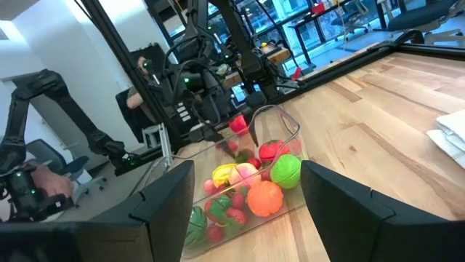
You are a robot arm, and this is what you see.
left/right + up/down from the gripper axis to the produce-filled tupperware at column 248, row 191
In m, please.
Right 0.011 m, down 0.127 m
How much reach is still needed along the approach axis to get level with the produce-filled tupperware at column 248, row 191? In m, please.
0.163 m
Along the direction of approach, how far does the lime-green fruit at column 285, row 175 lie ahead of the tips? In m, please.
0.168 m
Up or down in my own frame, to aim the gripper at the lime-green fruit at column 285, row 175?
Down
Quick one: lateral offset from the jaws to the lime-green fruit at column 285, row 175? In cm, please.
Right 5.9 cm
